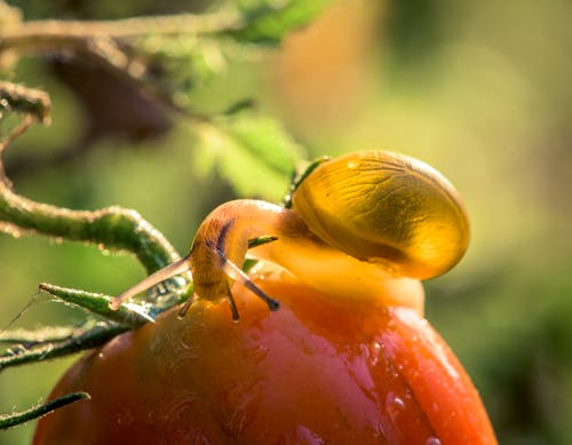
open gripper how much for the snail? 1.2 centimetres.
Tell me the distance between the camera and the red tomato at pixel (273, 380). 12.8 centimetres.
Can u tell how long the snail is 3.2 centimetres.
